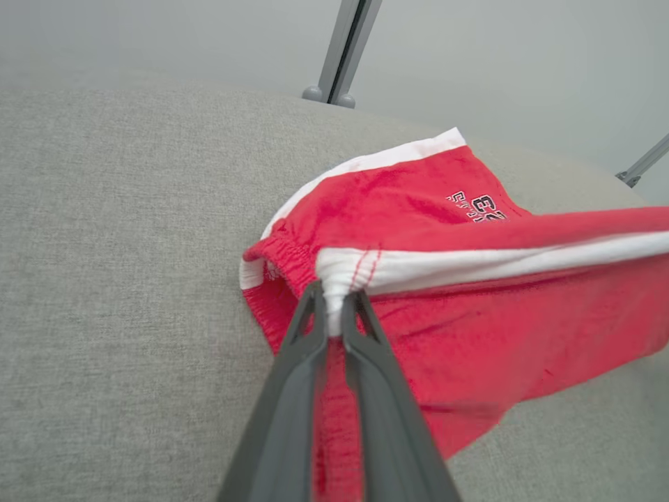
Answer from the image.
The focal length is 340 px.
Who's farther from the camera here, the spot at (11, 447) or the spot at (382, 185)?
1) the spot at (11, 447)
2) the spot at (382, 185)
2) the spot at (382, 185)
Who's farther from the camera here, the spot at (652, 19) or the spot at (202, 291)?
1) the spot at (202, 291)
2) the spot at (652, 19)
2) the spot at (652, 19)
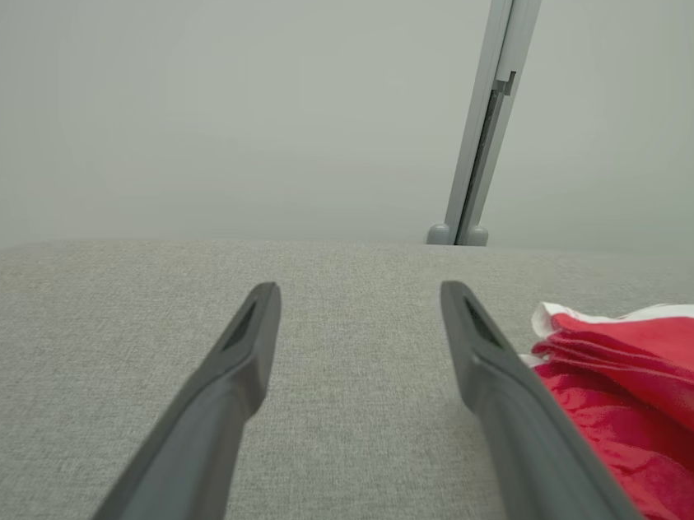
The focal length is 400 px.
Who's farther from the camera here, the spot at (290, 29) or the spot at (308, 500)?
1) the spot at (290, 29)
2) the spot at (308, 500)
1) the spot at (290, 29)
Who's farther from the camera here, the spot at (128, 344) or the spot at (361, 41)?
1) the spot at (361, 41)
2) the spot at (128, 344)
1) the spot at (361, 41)
